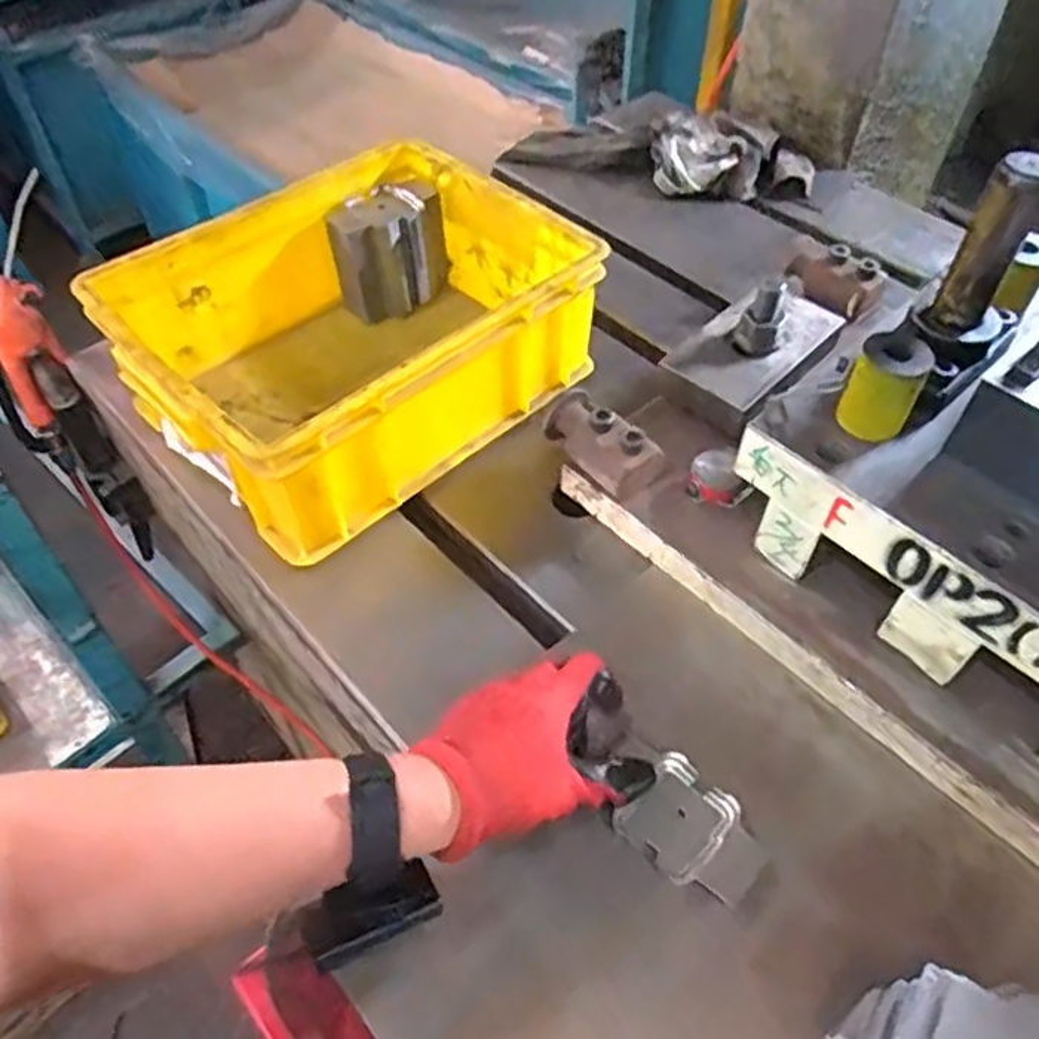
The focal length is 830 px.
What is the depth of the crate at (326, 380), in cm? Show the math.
Edge pixels: (171, 438), (521, 196)
Actual size ~ 35.4 cm
Size in pixels = sqrt((521 - 171)**2 + (438 - 196)**2) = 426 px
Depth = focal length * actual size / size in pixels = 830 * 35.4 / 426 = 69.0 cm
